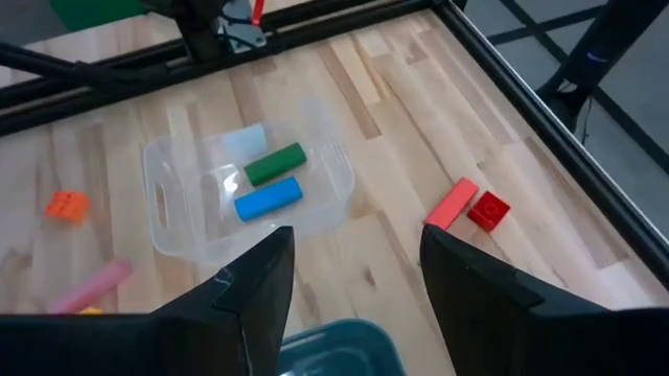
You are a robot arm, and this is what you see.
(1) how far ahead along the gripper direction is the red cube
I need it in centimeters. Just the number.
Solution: 24.1
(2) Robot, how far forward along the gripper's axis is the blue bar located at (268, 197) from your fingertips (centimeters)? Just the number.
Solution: 26.6
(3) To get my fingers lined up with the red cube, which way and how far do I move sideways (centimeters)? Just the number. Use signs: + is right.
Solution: +16.0
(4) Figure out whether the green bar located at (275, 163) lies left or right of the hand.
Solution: left
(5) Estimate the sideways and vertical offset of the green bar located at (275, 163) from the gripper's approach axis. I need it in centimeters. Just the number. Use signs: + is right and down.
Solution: [-8.0, +6.3]
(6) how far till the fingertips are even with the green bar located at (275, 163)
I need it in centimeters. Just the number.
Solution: 29.8
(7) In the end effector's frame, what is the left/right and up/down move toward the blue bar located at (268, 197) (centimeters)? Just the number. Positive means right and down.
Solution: [-8.5, +9.5]
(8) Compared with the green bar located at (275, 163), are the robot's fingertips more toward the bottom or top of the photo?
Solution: bottom
